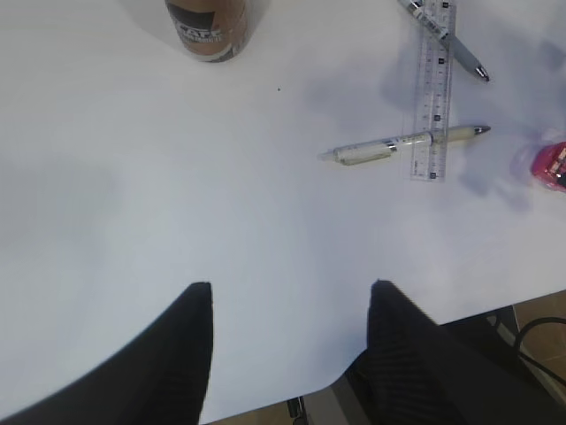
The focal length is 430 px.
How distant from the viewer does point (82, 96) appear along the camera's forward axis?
36.9 cm

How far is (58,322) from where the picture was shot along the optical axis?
35.6cm

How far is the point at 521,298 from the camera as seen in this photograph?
0.380 metres

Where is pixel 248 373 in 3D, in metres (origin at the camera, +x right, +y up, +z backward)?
(-0.030, -0.145, -0.363)

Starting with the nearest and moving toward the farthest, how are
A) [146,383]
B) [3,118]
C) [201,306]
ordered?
[146,383] → [201,306] → [3,118]

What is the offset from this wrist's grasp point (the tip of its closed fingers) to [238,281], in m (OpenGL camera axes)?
(-0.041, -0.038, -0.246)

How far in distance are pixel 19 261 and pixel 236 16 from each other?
10.26 inches

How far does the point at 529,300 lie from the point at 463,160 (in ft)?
0.442

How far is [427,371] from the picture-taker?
77mm

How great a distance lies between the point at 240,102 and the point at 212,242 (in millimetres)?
122

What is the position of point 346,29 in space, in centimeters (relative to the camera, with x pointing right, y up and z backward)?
(5.5, 14.8, -38.5)

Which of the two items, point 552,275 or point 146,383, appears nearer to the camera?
point 146,383

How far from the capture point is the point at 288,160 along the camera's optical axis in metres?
0.375

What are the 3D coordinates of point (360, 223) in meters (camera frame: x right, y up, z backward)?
(0.066, -0.022, -0.375)

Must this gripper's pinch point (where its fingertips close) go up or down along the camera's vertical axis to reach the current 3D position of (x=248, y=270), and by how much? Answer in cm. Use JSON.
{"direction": "down", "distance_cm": 2.9}

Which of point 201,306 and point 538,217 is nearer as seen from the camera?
point 201,306

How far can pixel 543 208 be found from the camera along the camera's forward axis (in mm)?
385

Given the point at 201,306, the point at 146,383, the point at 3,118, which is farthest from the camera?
the point at 3,118

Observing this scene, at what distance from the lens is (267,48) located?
380mm

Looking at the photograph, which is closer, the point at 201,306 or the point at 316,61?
the point at 201,306

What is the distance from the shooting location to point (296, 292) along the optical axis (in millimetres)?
368

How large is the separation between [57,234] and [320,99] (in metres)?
0.248

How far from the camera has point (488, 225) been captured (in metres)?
0.381

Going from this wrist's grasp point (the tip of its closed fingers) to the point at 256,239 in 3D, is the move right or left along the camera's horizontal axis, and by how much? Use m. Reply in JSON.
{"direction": "left", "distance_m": 0.025}

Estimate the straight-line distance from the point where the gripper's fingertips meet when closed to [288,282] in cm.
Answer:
25.1

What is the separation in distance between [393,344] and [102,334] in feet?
1.057

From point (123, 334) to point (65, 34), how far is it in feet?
0.837
